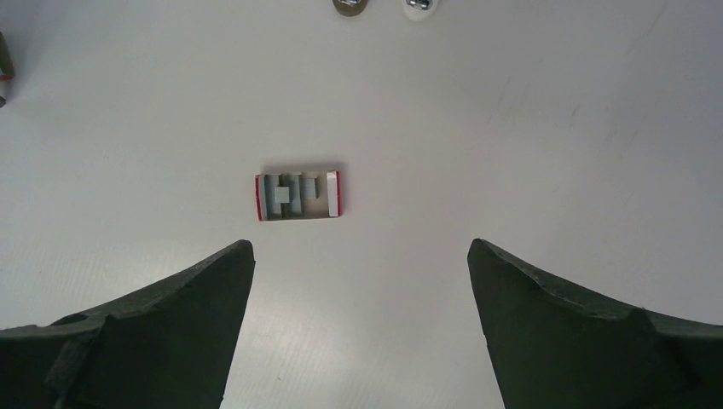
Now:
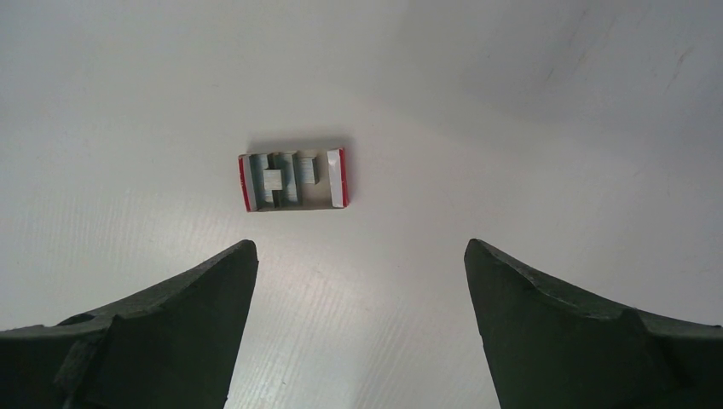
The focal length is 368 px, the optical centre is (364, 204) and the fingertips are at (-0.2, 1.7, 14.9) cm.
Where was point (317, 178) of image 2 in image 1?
[318, 194]
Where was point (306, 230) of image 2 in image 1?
[306, 239]
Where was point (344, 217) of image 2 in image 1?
[338, 227]
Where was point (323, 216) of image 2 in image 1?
[321, 226]
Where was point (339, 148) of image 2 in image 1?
[336, 170]
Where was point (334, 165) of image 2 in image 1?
[332, 182]
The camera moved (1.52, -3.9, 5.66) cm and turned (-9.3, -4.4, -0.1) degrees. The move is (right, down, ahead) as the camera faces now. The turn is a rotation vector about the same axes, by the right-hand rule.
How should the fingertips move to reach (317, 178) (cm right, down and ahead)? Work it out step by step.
Match in image 1: (318, 194)
Lens distortion: small
With the camera's turn undone = (318, 194) rotated by (9.3, 4.4, 0.1) degrees = (346, 134)
Disparity in y = 134 - 178 = -44 px
Pixels from centre = 134 - 204 = -70 px
Depth = (focal length · move down - pixels from centre · move ahead) / disparity = (368 · (-3.9) - (-70) · 5.66) / (-44) = (-1435.2 - (-396.2)) / (-44) = -1039 / (-44) = 23.6 cm
Right of the camera = (x - centre x) · depth / focal length = (317 - 364) · 23.6 / 368 = -3.0 cm
Down from the camera = (y - centre y) · depth / focal length = (178 - 204) · 23.6 / 368 = -1.7 cm
From the fingertips = (right, down, depth) - fingertips = (-3.0, -1.7, 23.6) - (-0.2, 1.7, 14.9) = (-2.8, -3.4, 8.7) cm
Would the fingertips close on that exact spot? no
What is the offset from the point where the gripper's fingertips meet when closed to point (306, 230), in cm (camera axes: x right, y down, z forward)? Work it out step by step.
Match in image 1: (306, 239)
Lens distortion: small
With the camera's turn undone = (306, 239) rotated by (9.3, 4.4, 0.1) degrees = (335, 179)
Disparity in y = 179 - 230 = -51 px
Pixels from centre = 179 - 204 = -25 px
Depth = (focal length · move down - pixels from centre · move ahead) / disparity = (368 · (-3.9) - (-25) · 5.66) / (-51) = (-1435.2 - (-141.5)) / (-51) = -1293.7 / (-51) = 25.4 cm
Right of the camera = (x - centre x) · depth / focal length = (306 - 364) · 25.4 / 368 = -4.0 cm
Down from the camera = (y - centre y) · depth / focal length = (230 - 204) · 25.4 / 368 = 1.8 cm
From the fingertips = (right, down, depth) - fingertips = (-4.0, 1.8, 25.4) - (-0.2, 1.7, 14.9) = (-3.8, 0.1, 10.5) cm
Would the fingertips close on that exact spot? no
